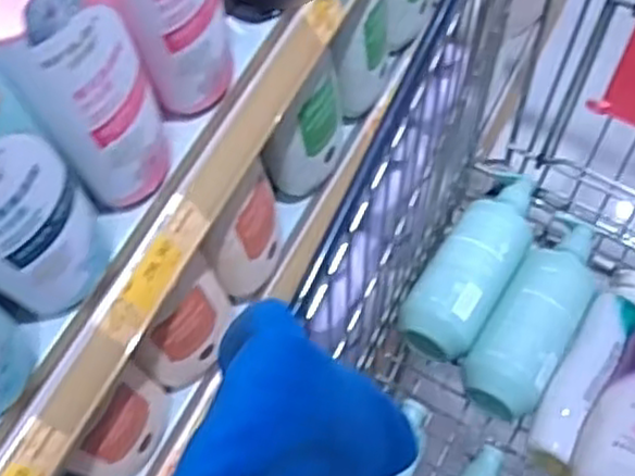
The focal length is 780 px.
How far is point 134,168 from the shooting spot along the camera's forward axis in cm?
52.0

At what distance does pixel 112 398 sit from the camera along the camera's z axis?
635 millimetres

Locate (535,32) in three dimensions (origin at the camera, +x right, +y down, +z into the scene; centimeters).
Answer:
(22.0, -20.8, 78.1)

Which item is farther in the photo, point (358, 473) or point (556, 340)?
point (556, 340)

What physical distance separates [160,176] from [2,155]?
179 mm

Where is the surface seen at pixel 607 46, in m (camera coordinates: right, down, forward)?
(0.279, -0.185, 0.740)

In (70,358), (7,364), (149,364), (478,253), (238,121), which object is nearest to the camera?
(7,364)

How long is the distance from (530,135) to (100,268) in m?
0.523

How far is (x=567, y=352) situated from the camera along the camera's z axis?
0.753 metres

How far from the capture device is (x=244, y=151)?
60.5 cm

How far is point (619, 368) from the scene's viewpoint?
727mm

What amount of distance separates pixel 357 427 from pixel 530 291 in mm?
342

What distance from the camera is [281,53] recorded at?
0.614 meters

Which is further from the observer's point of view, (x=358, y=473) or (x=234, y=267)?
(x=234, y=267)

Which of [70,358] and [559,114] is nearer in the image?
[70,358]

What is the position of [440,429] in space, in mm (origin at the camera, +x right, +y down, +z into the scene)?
(125, 195, 789)

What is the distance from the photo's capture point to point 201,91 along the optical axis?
554mm

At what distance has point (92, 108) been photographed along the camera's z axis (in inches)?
17.68

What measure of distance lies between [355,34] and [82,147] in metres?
0.394

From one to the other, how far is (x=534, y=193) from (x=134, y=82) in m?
0.554

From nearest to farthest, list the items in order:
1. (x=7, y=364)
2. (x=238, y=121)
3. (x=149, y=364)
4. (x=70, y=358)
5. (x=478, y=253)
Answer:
(x=7, y=364) < (x=70, y=358) < (x=238, y=121) < (x=149, y=364) < (x=478, y=253)

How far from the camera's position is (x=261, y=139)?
61.8 centimetres

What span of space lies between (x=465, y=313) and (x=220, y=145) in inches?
12.24
